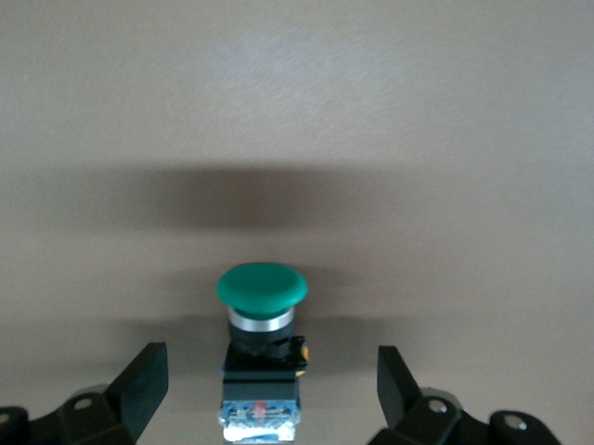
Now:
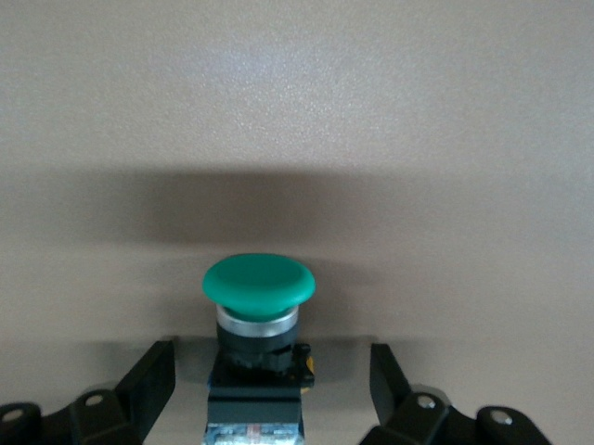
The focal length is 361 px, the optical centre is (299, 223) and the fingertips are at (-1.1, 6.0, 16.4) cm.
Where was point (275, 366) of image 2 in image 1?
[276, 355]
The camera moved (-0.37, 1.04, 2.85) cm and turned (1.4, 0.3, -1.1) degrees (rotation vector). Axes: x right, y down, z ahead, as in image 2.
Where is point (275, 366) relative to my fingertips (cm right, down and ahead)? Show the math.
In image 1: (276, 355)
Lens distortion: small
Corrected for the turn = (276, 355) rotated by (-1.4, -0.3, 1.1) degrees = (271, 365)
Parallax in x = 271 − 275 = -4 px, too small to triangulate
Estimated depth ≈ 12.2 cm
Right of the camera = (x − centre x) × depth / focal length = (275 − 299) × 12.2 / 361 = -0.8 cm
Down from the camera = (y − centre y) × depth / focal length = (366 − 223) × 12.2 / 361 = 4.8 cm
From the fingertips = (right, down, depth) − fingertips = (-0.8, 4.8, 12.2) − (-1.1, 6.0, 16.4) = (0.3, -1.2, -4.2) cm
Would closing now pinch that exact spot? maybe
